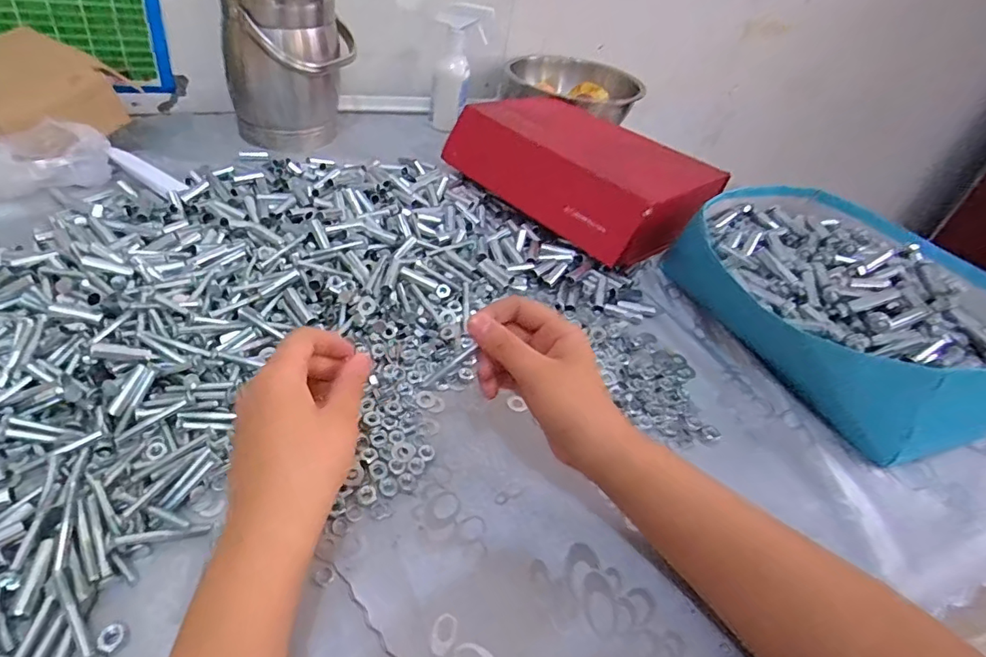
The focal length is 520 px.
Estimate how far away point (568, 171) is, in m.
0.62
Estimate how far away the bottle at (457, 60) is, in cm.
82.9
